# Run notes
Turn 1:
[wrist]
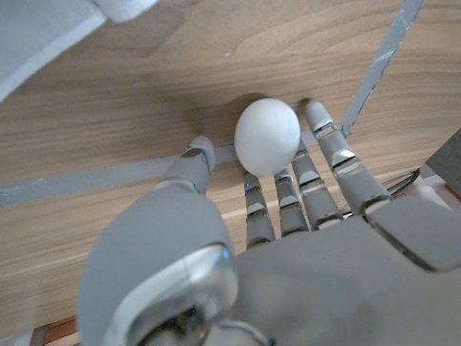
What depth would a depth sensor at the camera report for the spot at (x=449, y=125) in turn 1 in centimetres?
Looks like 27 centimetres.

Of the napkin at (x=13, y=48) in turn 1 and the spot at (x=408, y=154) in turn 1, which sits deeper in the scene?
The spot at (x=408, y=154) in turn 1 lies farther out.

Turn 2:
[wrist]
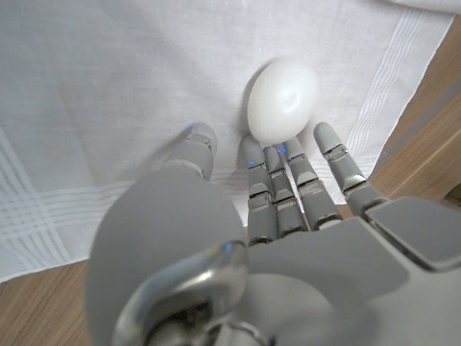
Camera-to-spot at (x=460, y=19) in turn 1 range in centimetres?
It's about 15 centimetres away.

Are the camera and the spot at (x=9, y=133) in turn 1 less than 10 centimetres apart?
No

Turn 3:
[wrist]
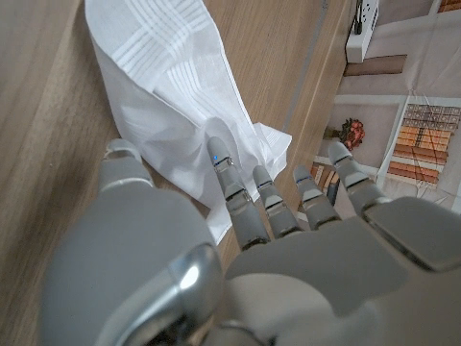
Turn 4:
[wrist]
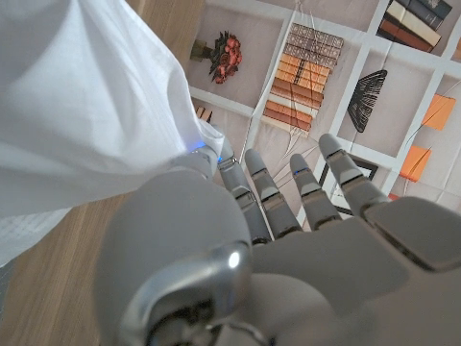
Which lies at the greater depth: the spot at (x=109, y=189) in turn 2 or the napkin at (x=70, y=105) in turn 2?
The spot at (x=109, y=189) in turn 2 is farther.

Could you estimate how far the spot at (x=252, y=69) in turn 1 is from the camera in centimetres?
It's 14 centimetres away.

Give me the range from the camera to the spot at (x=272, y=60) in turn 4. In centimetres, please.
Approximately 44 centimetres.

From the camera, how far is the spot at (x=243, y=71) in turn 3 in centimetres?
The depth is 31 centimetres.

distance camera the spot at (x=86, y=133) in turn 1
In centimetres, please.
14 centimetres from the camera.

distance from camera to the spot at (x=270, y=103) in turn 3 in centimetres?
It's about 38 centimetres away.

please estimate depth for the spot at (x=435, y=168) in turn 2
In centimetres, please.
The depth is 26 centimetres.

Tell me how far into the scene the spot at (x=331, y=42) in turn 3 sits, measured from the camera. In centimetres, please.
Looks like 52 centimetres.

